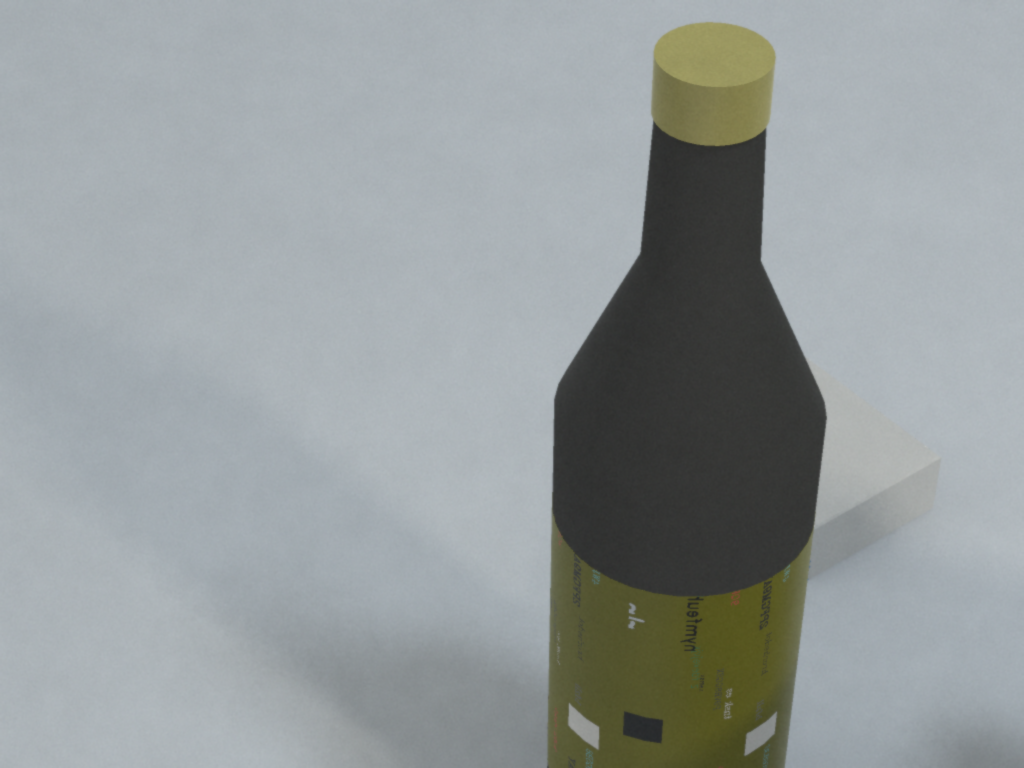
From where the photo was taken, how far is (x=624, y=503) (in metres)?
0.610

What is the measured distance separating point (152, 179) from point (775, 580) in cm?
49.3

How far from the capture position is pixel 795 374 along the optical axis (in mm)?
609

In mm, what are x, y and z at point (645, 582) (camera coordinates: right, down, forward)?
(37, 55, 625)

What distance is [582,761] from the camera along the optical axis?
0.688 m

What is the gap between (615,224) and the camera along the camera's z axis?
1012 millimetres

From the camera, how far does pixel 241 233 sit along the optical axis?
1.007 m

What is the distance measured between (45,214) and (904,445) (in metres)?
0.405

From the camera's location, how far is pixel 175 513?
0.868 meters

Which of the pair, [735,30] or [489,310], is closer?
[735,30]

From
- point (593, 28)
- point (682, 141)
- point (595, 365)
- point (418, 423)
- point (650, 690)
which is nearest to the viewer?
point (682, 141)

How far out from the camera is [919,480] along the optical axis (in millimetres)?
853

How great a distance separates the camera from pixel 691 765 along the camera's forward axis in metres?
0.671

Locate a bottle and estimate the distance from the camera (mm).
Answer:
(686, 454), 598 mm

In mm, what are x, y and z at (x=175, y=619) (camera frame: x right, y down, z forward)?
(-123, 86, 825)

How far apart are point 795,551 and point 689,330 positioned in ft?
0.272

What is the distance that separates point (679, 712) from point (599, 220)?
1.301 ft

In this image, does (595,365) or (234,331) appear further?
(234,331)
